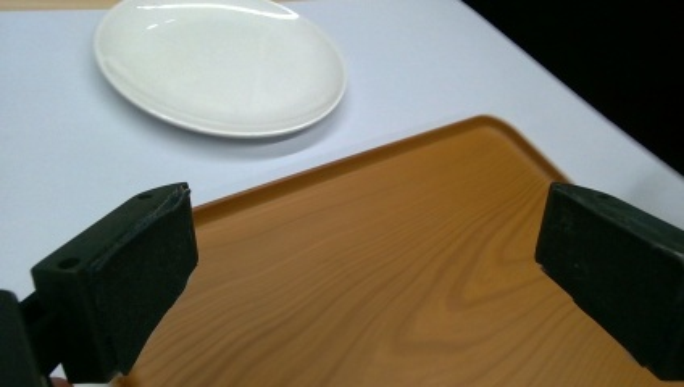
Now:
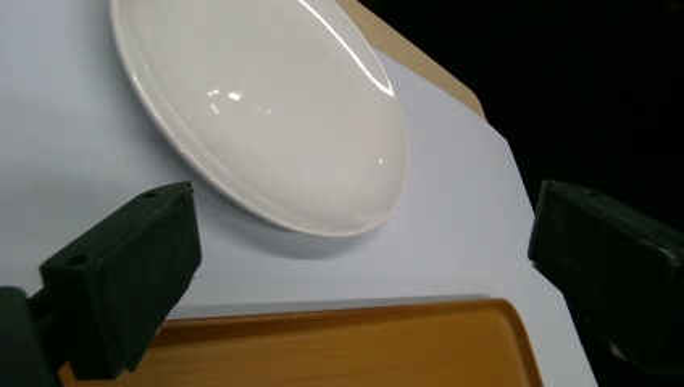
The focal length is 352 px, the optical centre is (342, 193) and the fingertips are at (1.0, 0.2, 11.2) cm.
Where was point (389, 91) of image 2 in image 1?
[292, 15]
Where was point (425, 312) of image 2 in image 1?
[405, 146]
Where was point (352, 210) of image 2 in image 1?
[319, 101]
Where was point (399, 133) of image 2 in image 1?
[319, 37]
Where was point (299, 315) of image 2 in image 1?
[302, 172]
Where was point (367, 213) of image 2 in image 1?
[330, 98]
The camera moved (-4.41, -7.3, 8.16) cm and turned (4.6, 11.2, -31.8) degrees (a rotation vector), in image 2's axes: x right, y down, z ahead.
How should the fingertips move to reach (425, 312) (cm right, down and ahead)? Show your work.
In image 1: (405, 146)
Lens distortion: small
Without the rotation = (405, 146) rotated by (-4.6, -11.2, 31.8) degrees = (346, 195)
Disparity in y = 195 - 312 = -117 px
Pixels from centre = 195 - 193 = 2 px
Depth = (focal length * move down - pixels from centre * move ahead) / disparity = (352 * (-7.3) - 2 * 8.16) / (-117) = (-2569.6 - 16.32) / (-117) = -2585.92 / (-117) = 22.1 cm
Right of the camera = (x - centre x) * depth / focal length = (425 - 342) * 22.1 / 352 = 5.2 cm
Down from the camera = (y - centre y) * depth / focal length = (312 - 193) * 22.1 / 352 = 7.5 cm
From the fingertips = (right, down, depth) - fingertips = (5.2, 7.5, 22.1) - (1.0, 0.2, 11.2) = (4.2, 7.3, 10.9) cm
Is that point where the fingertips would close? no
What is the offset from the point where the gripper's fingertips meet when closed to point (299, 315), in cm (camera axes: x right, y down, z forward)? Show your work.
In image 1: (302, 172)
Lens distortion: small
Without the rotation = (302, 172) rotated by (-4.6, -11.2, 31.8) degrees = (244, 161)
Disparity in y = 161 - 315 = -154 px
Pixels from centre = 161 - 193 = -32 px
Depth = (focal length * move down - pixels from centre * move ahead) / disparity = (352 * (-7.3) - (-32) * 8.16) / (-154) = (-2569.6 - (-261.12)) / (-154) = -2308.48 / (-154) = 15.0 cm
Right of the camera = (x - centre x) * depth / focal length = (299 - 342) * 15.0 / 352 = -1.8 cm
Down from the camera = (y - centre y) * depth / focal length = (315 - 193) * 15.0 / 352 = 5.2 cm
From the fingertips = (right, down, depth) - fingertips = (-1.8, 5.2, 15.0) - (1.0, 0.2, 11.2) = (-2.8, 5.0, 3.8) cm
Is that point where the fingertips would close? no
